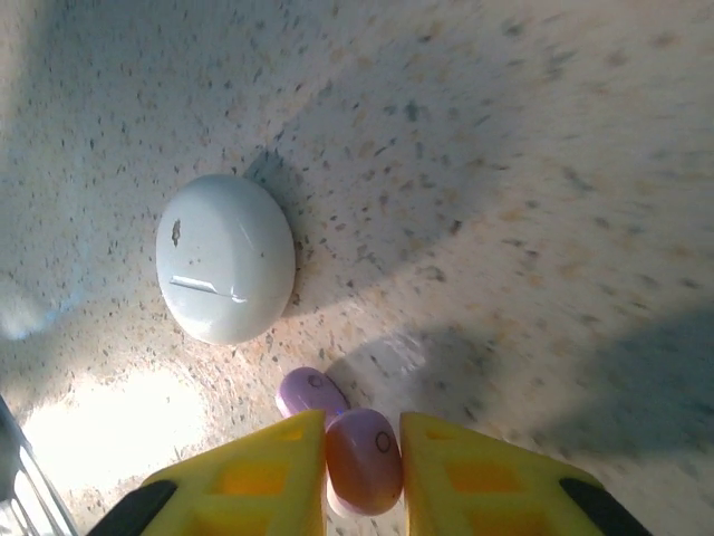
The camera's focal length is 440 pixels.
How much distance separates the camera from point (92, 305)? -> 201mm.
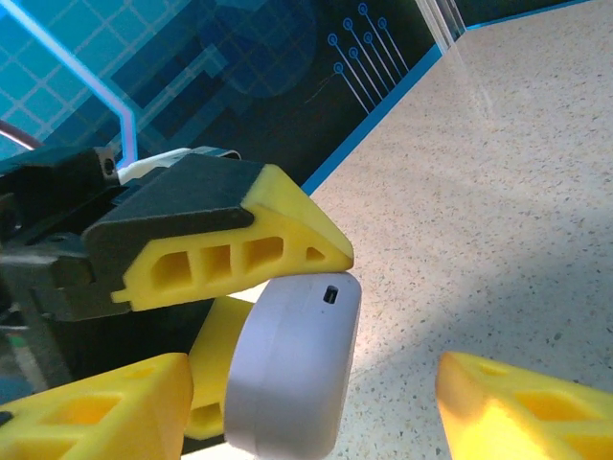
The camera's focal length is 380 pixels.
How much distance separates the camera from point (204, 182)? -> 105mm.
